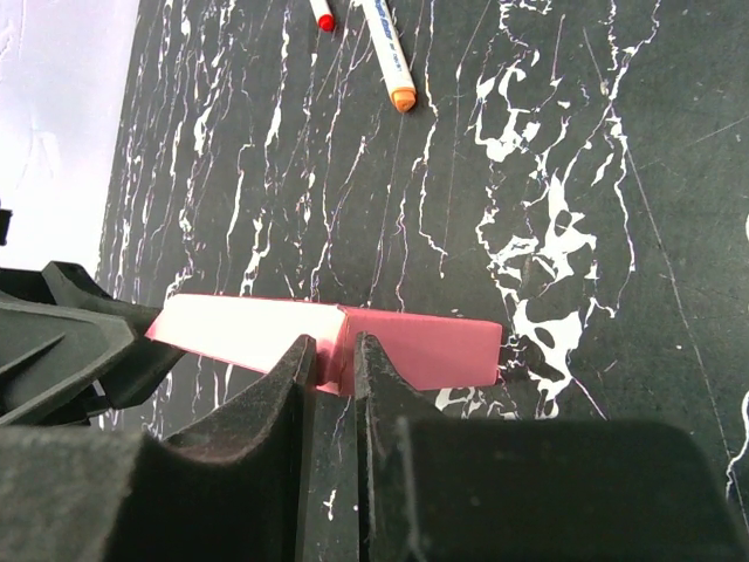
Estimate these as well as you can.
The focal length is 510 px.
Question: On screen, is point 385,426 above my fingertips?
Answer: No.

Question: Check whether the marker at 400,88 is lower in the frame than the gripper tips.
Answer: No.

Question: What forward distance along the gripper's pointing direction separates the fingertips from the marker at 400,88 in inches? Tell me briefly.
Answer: Estimated 5.9 in.

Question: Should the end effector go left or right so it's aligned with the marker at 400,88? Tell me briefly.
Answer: My answer: right.

